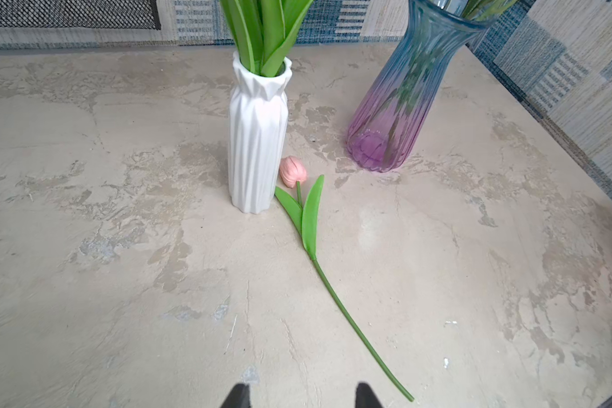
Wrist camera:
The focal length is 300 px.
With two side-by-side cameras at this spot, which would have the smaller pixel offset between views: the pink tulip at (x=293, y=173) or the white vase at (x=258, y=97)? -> the pink tulip
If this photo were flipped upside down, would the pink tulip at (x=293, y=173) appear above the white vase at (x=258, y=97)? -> yes
